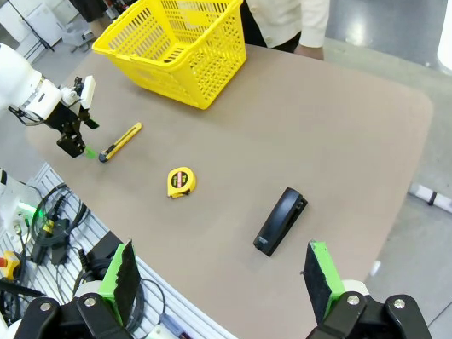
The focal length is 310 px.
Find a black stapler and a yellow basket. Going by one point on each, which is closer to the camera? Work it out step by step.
Black stapler: at (290, 205), depth ≈ 48.9 cm
Yellow basket: at (176, 43), depth ≈ 90.8 cm
Depths: 48.9 < 90.8
Answer: black stapler
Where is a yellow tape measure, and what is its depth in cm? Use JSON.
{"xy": [182, 181], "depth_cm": 62.9}
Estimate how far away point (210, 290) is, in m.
0.509
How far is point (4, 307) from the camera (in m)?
0.787
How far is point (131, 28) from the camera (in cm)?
80.1
